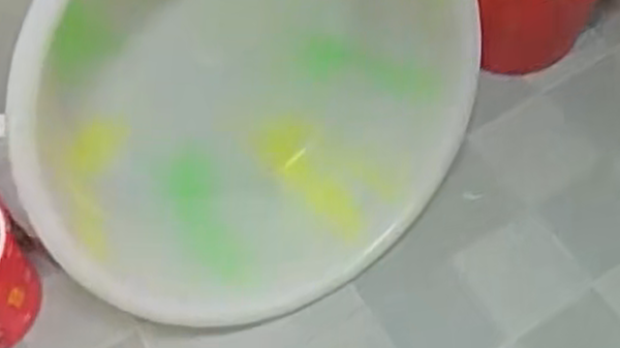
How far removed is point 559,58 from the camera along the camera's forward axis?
54.20 inches

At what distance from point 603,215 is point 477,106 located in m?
0.25

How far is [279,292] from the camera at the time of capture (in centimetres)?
119.5

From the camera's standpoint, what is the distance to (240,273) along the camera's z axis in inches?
46.47

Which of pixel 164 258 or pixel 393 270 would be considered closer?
pixel 164 258

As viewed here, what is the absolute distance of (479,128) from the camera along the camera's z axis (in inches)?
51.51

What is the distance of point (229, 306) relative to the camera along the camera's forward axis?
1152 millimetres

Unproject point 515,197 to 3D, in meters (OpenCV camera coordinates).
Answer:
(0.317, 0.036, 1.276)

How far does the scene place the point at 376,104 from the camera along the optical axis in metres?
1.24

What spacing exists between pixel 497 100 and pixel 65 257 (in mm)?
721

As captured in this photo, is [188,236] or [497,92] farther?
[497,92]

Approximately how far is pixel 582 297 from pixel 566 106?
32.3 cm

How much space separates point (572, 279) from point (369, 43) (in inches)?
18.11

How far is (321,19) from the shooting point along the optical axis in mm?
1155

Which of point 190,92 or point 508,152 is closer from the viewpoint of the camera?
point 190,92

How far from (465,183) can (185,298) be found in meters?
0.46

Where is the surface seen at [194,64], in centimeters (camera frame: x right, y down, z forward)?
(-15.9, -15.1, 112.8)

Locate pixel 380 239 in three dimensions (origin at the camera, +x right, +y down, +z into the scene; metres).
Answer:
(0.106, 0.097, 1.241)

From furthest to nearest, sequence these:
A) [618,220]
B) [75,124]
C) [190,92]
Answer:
1. [618,220]
2. [190,92]
3. [75,124]

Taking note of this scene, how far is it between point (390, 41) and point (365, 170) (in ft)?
0.65

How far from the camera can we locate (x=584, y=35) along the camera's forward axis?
1.40m

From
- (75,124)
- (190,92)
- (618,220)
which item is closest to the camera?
(75,124)

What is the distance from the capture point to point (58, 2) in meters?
0.86
